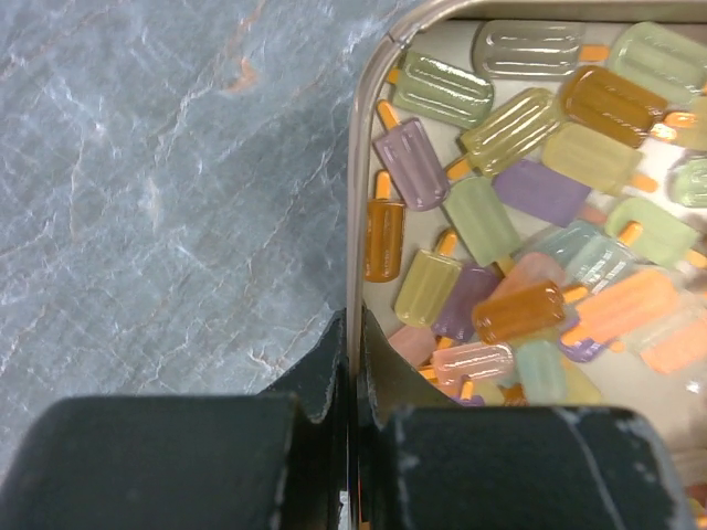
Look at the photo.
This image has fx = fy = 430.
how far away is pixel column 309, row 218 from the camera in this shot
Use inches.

8.1 inches

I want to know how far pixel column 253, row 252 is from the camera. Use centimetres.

21.4 centimetres

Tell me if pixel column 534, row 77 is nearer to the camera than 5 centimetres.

no

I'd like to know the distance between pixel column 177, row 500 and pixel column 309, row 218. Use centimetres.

18.2 centimetres

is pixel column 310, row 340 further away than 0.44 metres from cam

no

